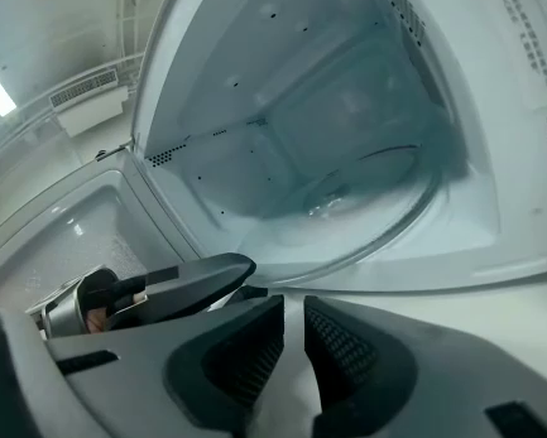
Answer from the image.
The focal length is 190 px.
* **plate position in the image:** [365, 193]
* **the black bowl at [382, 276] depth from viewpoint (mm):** Can't see any black bowl
